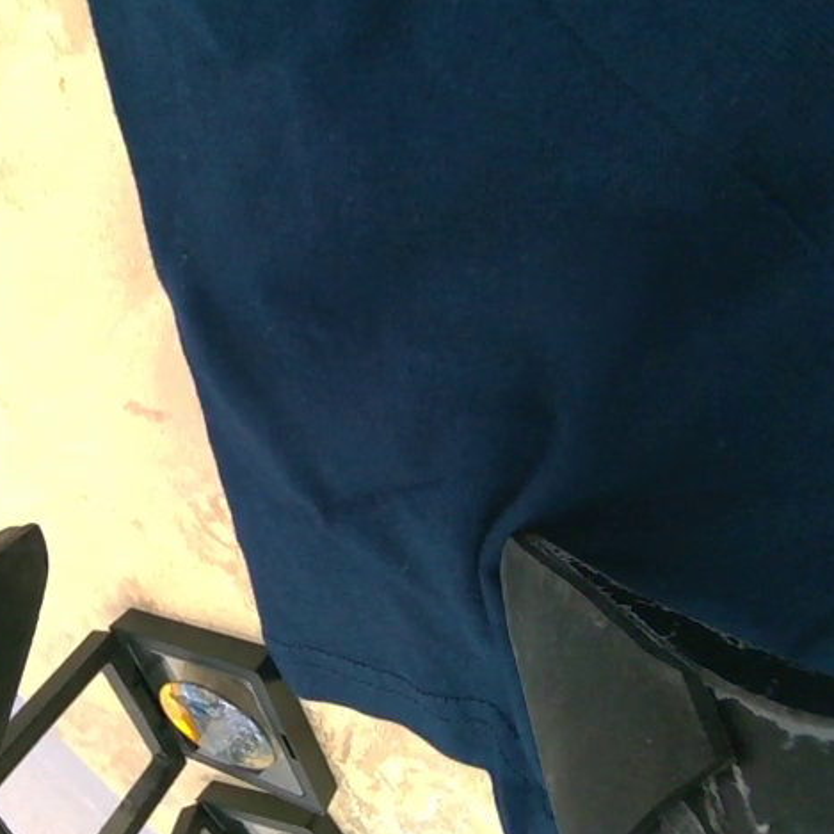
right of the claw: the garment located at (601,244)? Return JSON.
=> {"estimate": true}
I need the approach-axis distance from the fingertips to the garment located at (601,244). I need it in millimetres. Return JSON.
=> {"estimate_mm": 9}
